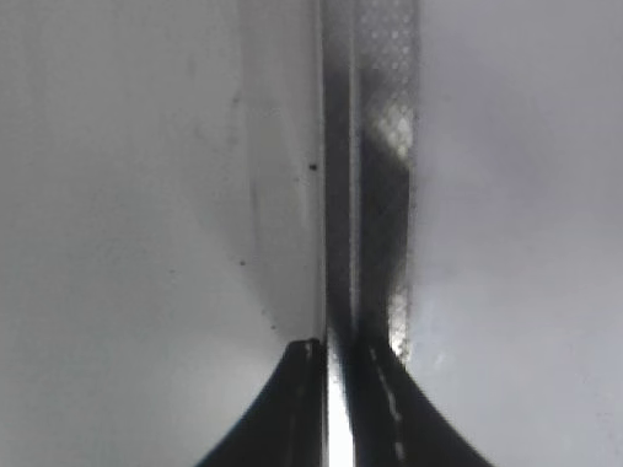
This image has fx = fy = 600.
Out of the spot at pixel 95,414 and the spot at pixel 284,382, the one further from the camera is the spot at pixel 95,414.
The depth of the spot at pixel 144,17 is 10.4 centimetres.
Measured from the camera, the spot at pixel 586,275 is 12.3 centimetres away.
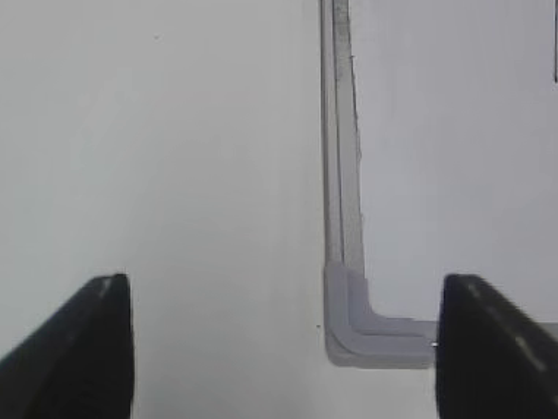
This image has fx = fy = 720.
Out of the spot at pixel 431,0 and the spot at pixel 87,245, the one further from the camera is the spot at pixel 431,0.
The depth of the spot at pixel 62,336 is 9.6 centimetres.
Measured from the camera, the spot at pixel 176,47 is 46.9 centimetres away.
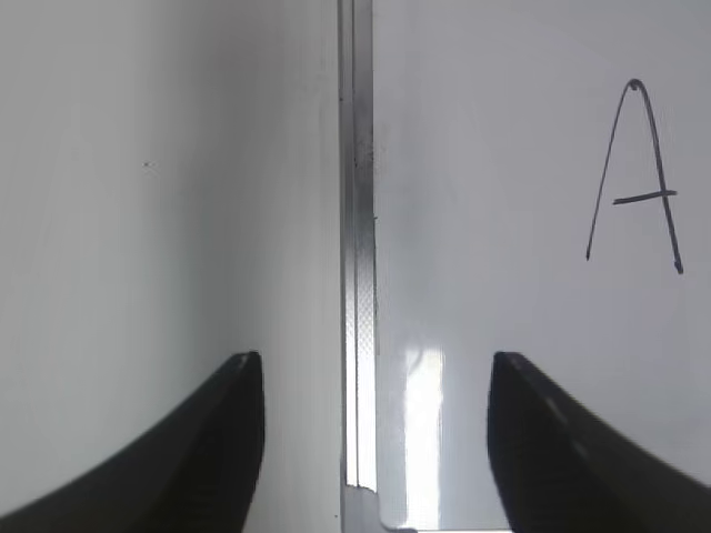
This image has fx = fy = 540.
The depth of the spot at pixel 92,510 is 6.5 centimetres.
Measured from the camera, the spot at pixel 693,184 is 32.1 centimetres away.
